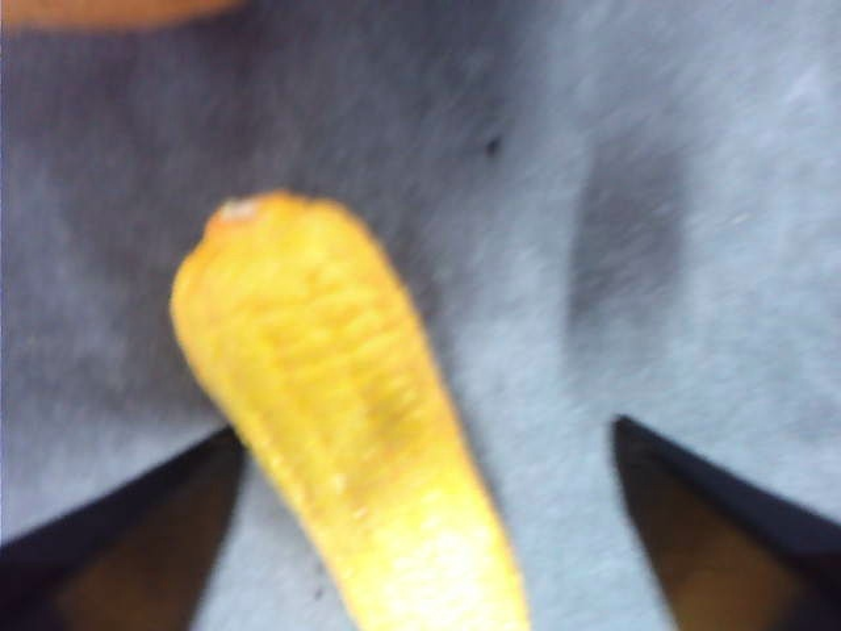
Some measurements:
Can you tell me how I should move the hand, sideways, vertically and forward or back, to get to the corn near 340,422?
1.6cm left, then 1.5cm up, then 1.9cm back

